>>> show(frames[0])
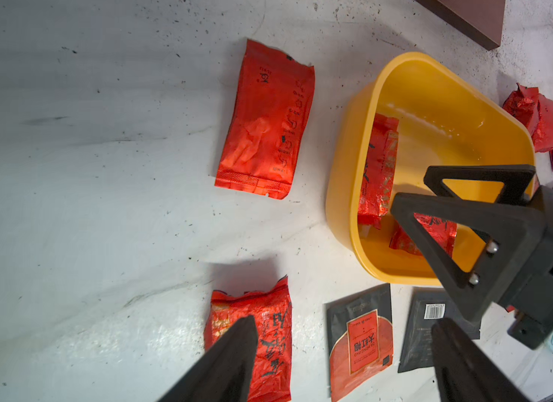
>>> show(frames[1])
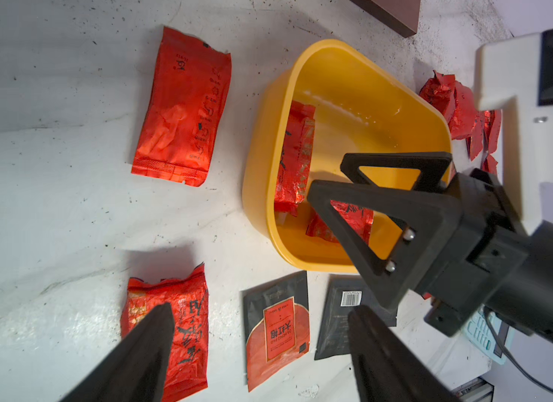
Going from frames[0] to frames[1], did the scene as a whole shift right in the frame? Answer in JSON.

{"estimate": "no"}

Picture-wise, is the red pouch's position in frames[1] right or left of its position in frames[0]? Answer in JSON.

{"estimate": "left"}

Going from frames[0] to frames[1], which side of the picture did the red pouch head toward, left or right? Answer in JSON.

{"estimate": "left"}

